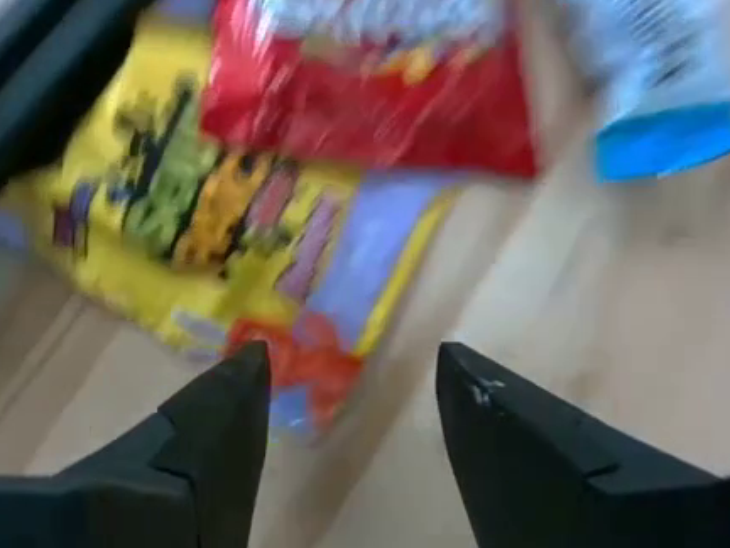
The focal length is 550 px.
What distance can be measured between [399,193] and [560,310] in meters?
0.046

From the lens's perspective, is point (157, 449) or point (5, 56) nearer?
point (157, 449)

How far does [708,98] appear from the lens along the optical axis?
0.405 feet

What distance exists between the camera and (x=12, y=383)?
0.107 metres

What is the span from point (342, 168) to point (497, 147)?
38mm

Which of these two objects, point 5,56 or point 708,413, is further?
point 708,413

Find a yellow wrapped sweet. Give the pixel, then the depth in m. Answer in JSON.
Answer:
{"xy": [207, 220], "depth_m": 0.110}

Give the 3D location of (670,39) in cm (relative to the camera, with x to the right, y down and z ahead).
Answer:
(6.5, -5.0, 12.4)

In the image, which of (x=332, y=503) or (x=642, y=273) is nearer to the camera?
(x=332, y=503)

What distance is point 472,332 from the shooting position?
0.127 metres

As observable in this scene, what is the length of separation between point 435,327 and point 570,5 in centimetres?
8.4

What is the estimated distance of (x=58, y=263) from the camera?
110 mm

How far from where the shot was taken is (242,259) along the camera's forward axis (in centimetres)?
11.2

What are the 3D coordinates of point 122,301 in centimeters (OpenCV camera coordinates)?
(-5.2, 0.6, 11.1)

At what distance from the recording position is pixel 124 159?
10.7cm

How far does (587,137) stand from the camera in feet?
0.463

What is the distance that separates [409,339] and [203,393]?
0.057m

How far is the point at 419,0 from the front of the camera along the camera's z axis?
0.123 metres
